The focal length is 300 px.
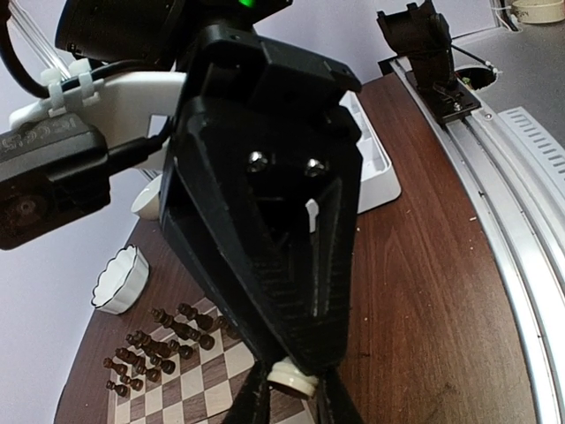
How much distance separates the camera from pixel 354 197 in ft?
0.342

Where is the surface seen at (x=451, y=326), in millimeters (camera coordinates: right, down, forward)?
(121, 80, 193)

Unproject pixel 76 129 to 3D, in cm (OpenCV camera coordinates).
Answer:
(-6.7, -2.9, 7.4)

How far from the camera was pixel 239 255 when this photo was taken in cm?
7.9

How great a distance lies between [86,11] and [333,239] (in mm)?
149

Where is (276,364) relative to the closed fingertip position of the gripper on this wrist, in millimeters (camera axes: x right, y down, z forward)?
(-5, -9, -9)

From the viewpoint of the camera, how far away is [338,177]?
104 mm

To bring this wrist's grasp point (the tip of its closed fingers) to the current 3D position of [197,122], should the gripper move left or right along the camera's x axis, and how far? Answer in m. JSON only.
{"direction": "left", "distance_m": 0.028}

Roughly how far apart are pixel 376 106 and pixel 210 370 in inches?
17.95

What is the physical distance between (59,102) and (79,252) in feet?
2.169

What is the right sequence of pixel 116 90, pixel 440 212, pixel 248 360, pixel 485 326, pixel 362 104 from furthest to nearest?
pixel 362 104
pixel 440 212
pixel 248 360
pixel 485 326
pixel 116 90

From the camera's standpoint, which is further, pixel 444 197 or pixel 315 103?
pixel 444 197

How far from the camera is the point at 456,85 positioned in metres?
0.367

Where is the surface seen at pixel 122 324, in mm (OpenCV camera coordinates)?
(-289, 178, 433)

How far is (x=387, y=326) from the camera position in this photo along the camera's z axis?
0.730 ft

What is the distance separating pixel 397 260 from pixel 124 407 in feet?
1.143

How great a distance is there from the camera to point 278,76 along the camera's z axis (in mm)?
88

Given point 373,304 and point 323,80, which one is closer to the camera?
point 323,80

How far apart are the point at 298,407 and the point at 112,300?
377mm

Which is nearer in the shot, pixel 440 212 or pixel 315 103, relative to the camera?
pixel 315 103

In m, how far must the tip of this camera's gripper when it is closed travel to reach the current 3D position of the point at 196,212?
0.071

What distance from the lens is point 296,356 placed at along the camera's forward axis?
0.077 meters

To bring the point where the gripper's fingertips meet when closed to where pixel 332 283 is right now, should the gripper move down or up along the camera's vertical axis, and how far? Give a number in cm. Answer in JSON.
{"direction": "up", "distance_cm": 3.4}

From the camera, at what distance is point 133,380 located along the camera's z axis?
277 millimetres

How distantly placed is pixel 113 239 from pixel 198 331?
54.9cm

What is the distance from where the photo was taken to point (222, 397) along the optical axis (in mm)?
223

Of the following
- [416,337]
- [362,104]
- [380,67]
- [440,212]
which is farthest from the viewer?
[380,67]
